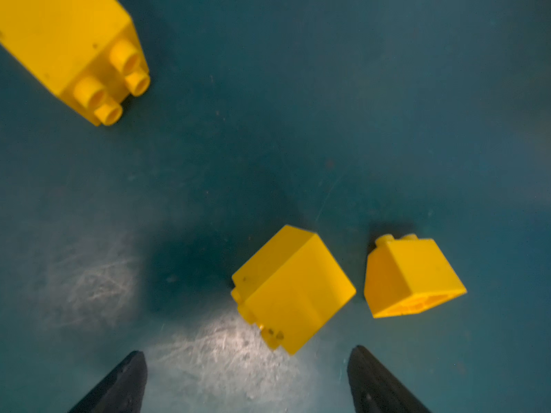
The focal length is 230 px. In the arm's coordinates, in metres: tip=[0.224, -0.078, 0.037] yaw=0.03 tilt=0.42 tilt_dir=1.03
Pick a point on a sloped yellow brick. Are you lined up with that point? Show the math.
Sloped yellow brick: at (412, 277)
Spot straight below the gripper: (234, 312)
Offset right in the picture ≈ 0.082 m
Offset up in the picture ≈ 0.020 m
Picture right, in the arm's axes = (cos(yaw), sin(yaw)) = (cos(0.03), sin(0.03)) = (1.000, 0.030)
Picture up, in the arm's axes = (-sin(yaw), cos(yaw)) = (-0.030, 1.000)
Move = offset right * picture right + offset up * picture up = 0.082 * (1.000, 0.030) + 0.020 * (-0.030, 1.000) = (0.081, 0.022) m
Goal = tip + move = (0.224, -0.078) + (0.081, 0.022) = (0.305, -0.056) m
Length of the move = sqrt(0.081^2 + 0.022^2) = 0.084 m
Lined up (within 0.02 m)? 0.084 >= 0.02, so no
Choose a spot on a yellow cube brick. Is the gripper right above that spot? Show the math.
Yellow cube brick: at (293, 289)
Spot straight below the gripper: (234, 312)
Offset right in the picture ≈ 0.018 m
Offset up in the picture ≈ 0.022 m
Picture right, in the arm's axes = (cos(yaw), sin(yaw)) = (cos(0.03), sin(0.03)) = (1.000, 0.030)
Picture up, in the arm's axes = (-sin(yaw), cos(yaw)) = (-0.030, 1.000)
Move = offset right * picture right + offset up * picture up = 0.018 * (1.000, 0.030) + 0.022 * (-0.030, 1.000) = (0.017, 0.023) m
Goal = tip + move = (0.224, -0.078) + (0.017, 0.023) = (0.241, -0.055) m
Length of the move = sqrt(0.017^2 + 0.023^2) = 0.029 m
Lined up (within 0.02 m)? 0.029 >= 0.02, so no
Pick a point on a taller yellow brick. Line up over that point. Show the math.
Taller yellow brick: at (61, 47)
Spot straight below the gripper: (234, 312)
Offset right in the picture ≈ -0.056 m
Offset up in the picture ≈ 0.100 m
Picture right, in the arm's axes = (cos(yaw), sin(yaw)) = (cos(0.03), sin(0.03)) = (1.000, 0.030)
Picture up, in the arm's axes = (-sin(yaw), cos(yaw)) = (-0.030, 1.000)
Move = offset right * picture right + offset up * picture up = -0.056 * (1.000, 0.030) + 0.100 * (-0.030, 1.000) = (-0.059, 0.098) m
Goal = tip + move = (0.224, -0.078) + (-0.059, 0.098) = (0.165, 0.020) m
Length of the move = sqrt((-0.059)^2 + 0.098^2) = 0.114 m
Lined up to begin with (within 0.02 m)? 0.114 >= 0.02, so no
